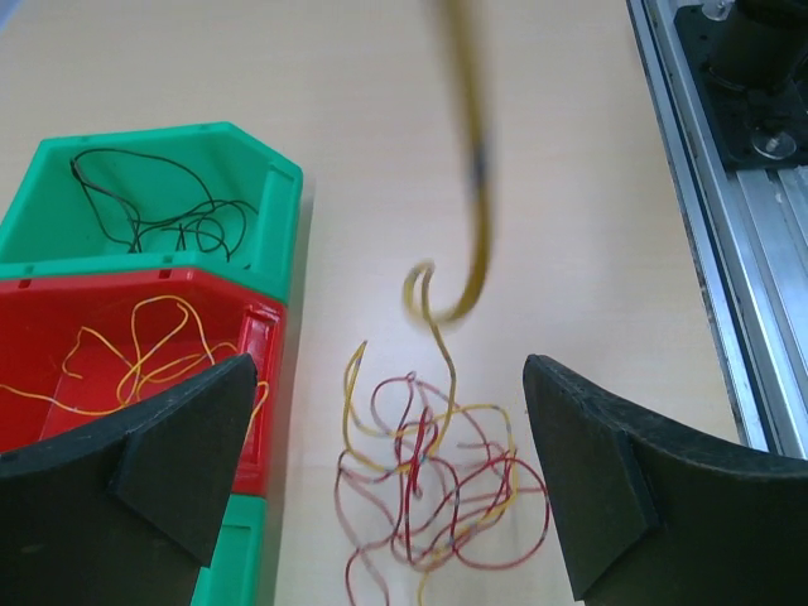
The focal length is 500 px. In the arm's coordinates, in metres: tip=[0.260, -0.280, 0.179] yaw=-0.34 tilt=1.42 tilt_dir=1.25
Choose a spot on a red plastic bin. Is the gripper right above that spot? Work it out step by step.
Red plastic bin: at (43, 309)
Spot straight below the gripper: (433, 477)
Error right in the picture ≈ -0.236 m
Error up in the picture ≈ 0.092 m
Picture right, in the arm's axes = (cos(yaw), sin(yaw)) = (cos(-0.34), sin(-0.34)) = (0.943, -0.333)
Picture up, in the arm's axes = (-sin(yaw), cos(yaw)) = (0.333, 0.943)
Move = error right × picture right + error up × picture up = -0.236 × (0.943, -0.333) + 0.092 × (0.333, 0.943) = (-0.192, 0.165) m
New position = tip + move = (0.260, -0.280) + (-0.192, 0.165) = (0.068, -0.115) m
Length of the move = √((-0.192)² + 0.165²) = 0.253 m
Lined up (within 0.02 m)? 0.253 ≥ 0.02, so no
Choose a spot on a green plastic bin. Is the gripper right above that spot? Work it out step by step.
Green plastic bin: at (52, 234)
Spot straight below the gripper: (433, 477)
Error right in the picture ≈ -0.258 m
Error up in the picture ≈ 0.157 m
Picture right, in the arm's axes = (cos(yaw), sin(yaw)) = (cos(-0.34), sin(-0.34)) = (0.943, -0.333)
Picture up, in the arm's axes = (-sin(yaw), cos(yaw)) = (0.333, 0.943)
Move = error right × picture right + error up × picture up = -0.258 × (0.943, -0.333) + 0.157 × (0.333, 0.943) = (-0.191, 0.234) m
New position = tip + move = (0.260, -0.280) + (-0.191, 0.234) = (0.069, -0.046) m
Length of the move = √((-0.191)² + 0.234²) = 0.302 m
Lined up (within 0.02 m)? 0.302 ≥ 0.02, so no
